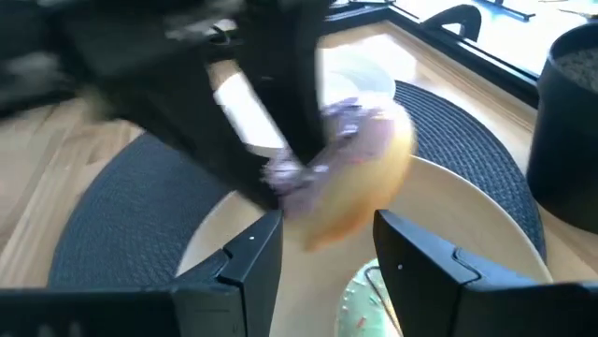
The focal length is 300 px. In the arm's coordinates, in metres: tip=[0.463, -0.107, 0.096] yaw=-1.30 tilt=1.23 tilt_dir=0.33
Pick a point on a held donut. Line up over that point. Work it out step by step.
Held donut: pixel (360, 183)
Spot straight below the gripper: (343, 305)
Gap right in the image ≈ 0.012 m
Gap up in the image ≈ 0.014 m
Image right, in the arm's axes = (cos(yaw), sin(yaw)) = (cos(-1.30), sin(-1.30)) = (0.267, -0.964)
Image up, in the arm's axes = (-sin(yaw), cos(yaw)) = (0.964, 0.267)
Move = gap right · image right + gap up · image up = 0.012 · (0.267, -0.964) + 0.014 · (0.964, 0.267) = (0.017, -0.008) m
Target = tip + move = (0.463, -0.107) + (0.017, -0.008) = (0.480, -0.115) m
Length of the move = √(0.017² + (-0.008)²) = 0.019 m
Lined up already (within 0.02 m)? 0.019 < 0.02, so yes
